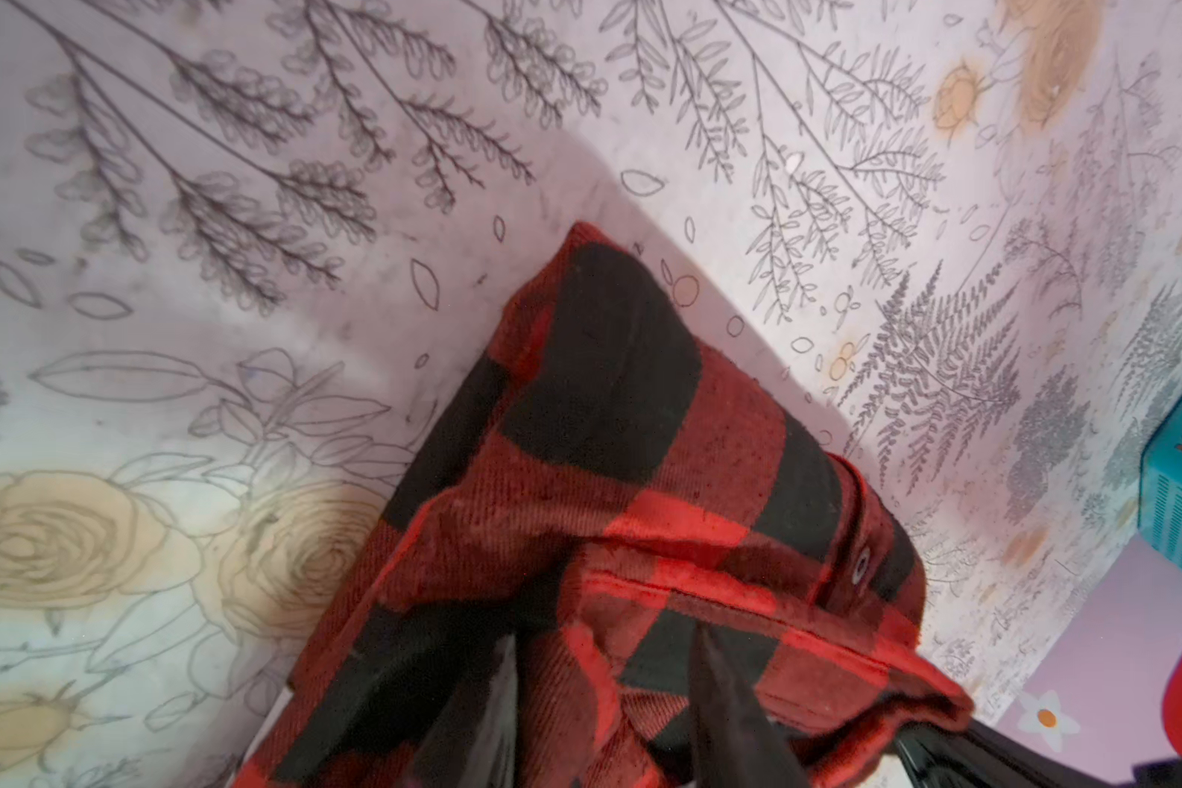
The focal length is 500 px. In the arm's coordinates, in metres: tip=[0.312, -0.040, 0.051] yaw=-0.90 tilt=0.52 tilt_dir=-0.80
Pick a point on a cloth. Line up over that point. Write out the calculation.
Cloth: pixel (774, 543)
Going straight down, the gripper lands at: (591, 624)
Error right in the picture ~ 0.055 m
Error up in the picture ~ -0.009 m (measured in the arm's xy plane; from this camera angle, the point appears above the landing spot)
Picture right, in the arm's axes = (cos(yaw), sin(yaw)) = (cos(-0.90), sin(-0.90)) = (0.622, -0.783)
Picture up, in the arm's axes = (-sin(yaw), cos(yaw)) = (0.783, 0.622)
Move = error right * picture right + error up * picture up = 0.055 * (0.622, -0.783) + (-0.009) * (0.783, 0.622) = (0.027, -0.049) m
Goal = tip + move = (0.312, -0.040) + (0.027, -0.049) = (0.339, -0.089) m
Length of the move = sqrt(0.027**2 + (-0.049)**2) = 0.056 m
Already lined up (within 0.02 m)? 0.056 >= 0.02, so no
